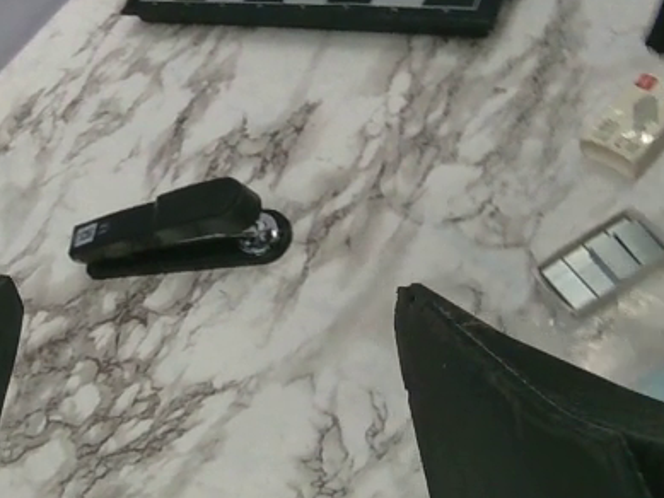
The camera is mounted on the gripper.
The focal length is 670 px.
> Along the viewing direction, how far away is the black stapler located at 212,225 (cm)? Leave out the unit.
40
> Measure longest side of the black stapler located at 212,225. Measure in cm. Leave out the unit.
15
